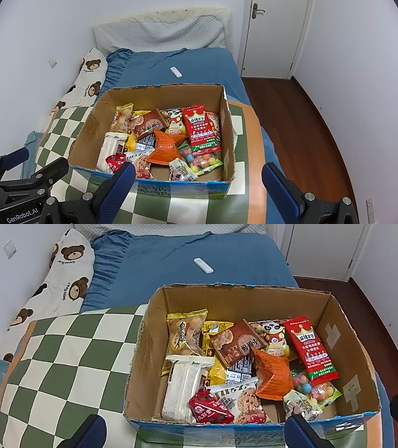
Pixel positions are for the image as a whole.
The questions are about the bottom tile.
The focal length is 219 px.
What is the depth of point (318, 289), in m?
1.763
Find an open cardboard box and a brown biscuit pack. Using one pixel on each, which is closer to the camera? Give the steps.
Open cardboard box: pixel (348, 337), depth ≈ 30.0 cm
Brown biscuit pack: pixel (237, 344), depth ≈ 35.4 cm
Depths: 30.0 < 35.4
Answer: open cardboard box
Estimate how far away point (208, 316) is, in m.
0.421
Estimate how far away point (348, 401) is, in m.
0.285
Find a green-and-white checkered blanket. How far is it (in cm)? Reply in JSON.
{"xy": [58, 381], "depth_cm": 38.1}
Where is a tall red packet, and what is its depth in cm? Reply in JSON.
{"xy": [310, 348], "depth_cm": 33.8}
